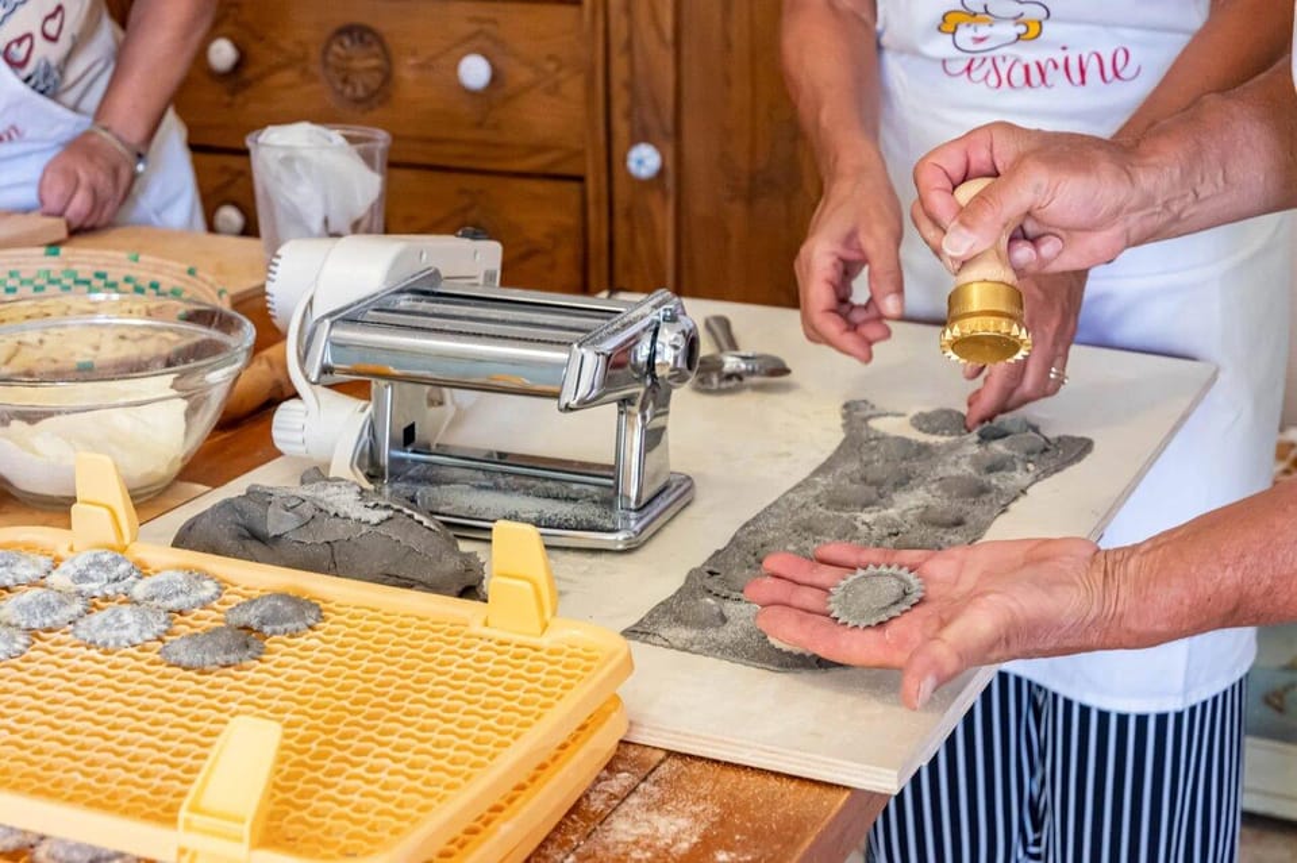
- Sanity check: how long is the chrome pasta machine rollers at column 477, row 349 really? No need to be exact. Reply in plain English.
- Along its longest axis, the chrome pasta machine rollers at column 477, row 349 measures 1 foot.
